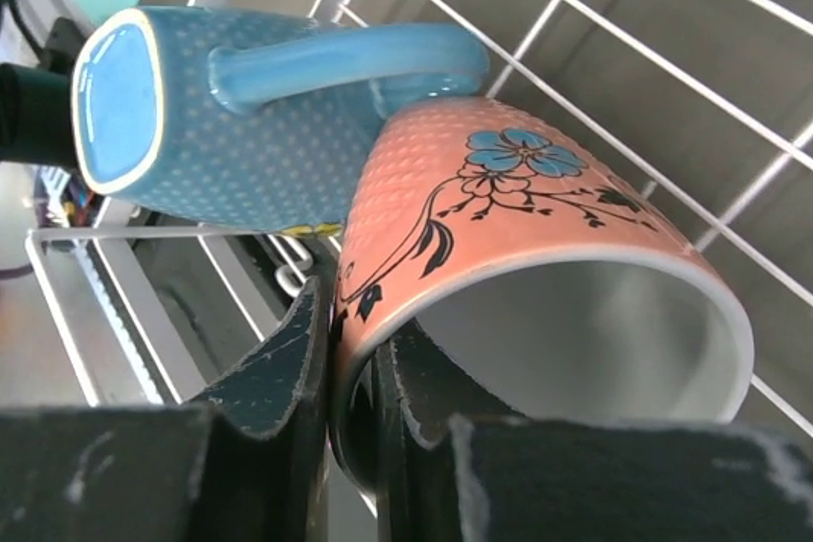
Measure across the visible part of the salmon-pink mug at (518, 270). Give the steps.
Physical size: about 6.5 cm
Opposite edges: (337, 302), (688, 242)
Size in pixels = sqrt((688 - 337)^2 + (302 - 242)^2) = 356 px
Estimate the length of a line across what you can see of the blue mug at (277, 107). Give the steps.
Physical size: about 6.4 cm
Opposite edges: (269, 230), (284, 16)
Size in pixels = sqrt((284 - 269)^2 + (230 - 16)^2) = 215 px
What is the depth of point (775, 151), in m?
0.186
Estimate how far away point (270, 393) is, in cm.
7.9
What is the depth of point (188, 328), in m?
0.350
